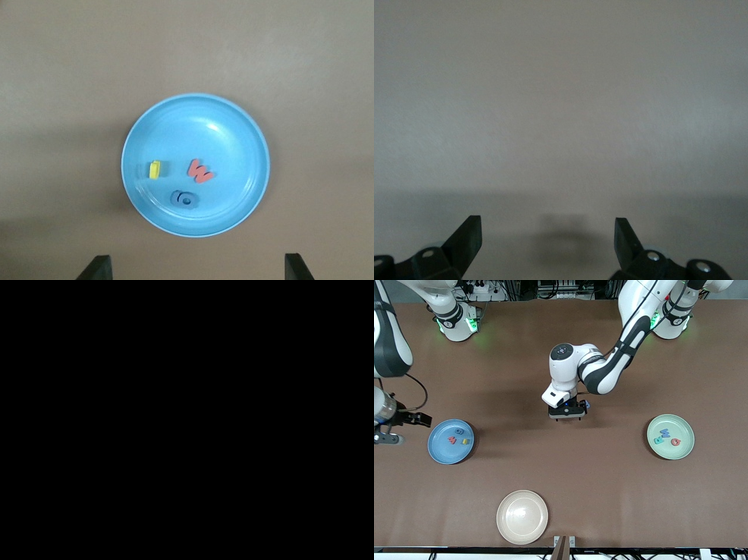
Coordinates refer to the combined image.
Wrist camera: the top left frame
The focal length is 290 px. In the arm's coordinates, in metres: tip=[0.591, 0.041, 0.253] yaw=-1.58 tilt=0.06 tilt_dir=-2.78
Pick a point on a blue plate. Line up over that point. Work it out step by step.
Blue plate: pixel (224, 128)
Going straight down, the gripper lands at: (205, 164)
Offset right in the image: about 0.027 m
Offset up in the image: about 0.049 m
Image right, in the arm's axes = (cos(yaw), sin(yaw)) = (cos(-1.58), sin(-1.58)) = (-0.009, -1.000)
Image up, in the arm's axes = (-sin(yaw), cos(yaw)) = (1.000, -0.009)
Move = offset right * image right + offset up * image up = 0.027 * (-0.009, -1.000) + 0.049 * (1.000, -0.009) = (0.049, -0.027) m
Target = tip + move = (0.591, 0.041) + (0.049, -0.027) = (0.640, 0.014) m
Distance to move = sqrt(0.049^2 + (-0.027)^2) = 0.056 m
Already lined up (within 0.02 m)? 0.056 >= 0.02, so no
